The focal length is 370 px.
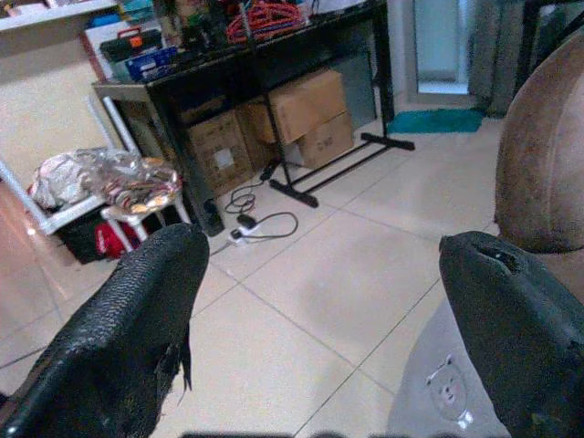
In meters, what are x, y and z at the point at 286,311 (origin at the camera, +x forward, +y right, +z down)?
(1.235, -0.039, 0.304)

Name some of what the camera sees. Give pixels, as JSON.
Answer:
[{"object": "black bench", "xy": [275, 46]}]

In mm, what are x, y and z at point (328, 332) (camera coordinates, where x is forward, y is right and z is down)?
(1128, 91, 341)

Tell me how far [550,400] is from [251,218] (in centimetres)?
158.6

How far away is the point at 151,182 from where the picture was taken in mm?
1491

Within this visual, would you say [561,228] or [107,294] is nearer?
[107,294]

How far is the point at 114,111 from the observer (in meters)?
1.639

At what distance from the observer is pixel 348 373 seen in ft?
3.298

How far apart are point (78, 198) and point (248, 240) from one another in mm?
809

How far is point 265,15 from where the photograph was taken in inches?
57.88

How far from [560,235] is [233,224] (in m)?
1.349

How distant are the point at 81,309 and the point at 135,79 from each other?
1.690 meters

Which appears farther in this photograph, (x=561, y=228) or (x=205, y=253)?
(x=561, y=228)

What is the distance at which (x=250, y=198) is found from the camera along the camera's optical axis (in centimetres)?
194.1

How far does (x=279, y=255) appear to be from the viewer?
1.493m

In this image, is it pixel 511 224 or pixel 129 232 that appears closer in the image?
pixel 511 224

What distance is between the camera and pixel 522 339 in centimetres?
6.9

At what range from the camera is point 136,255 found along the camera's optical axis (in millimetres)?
83
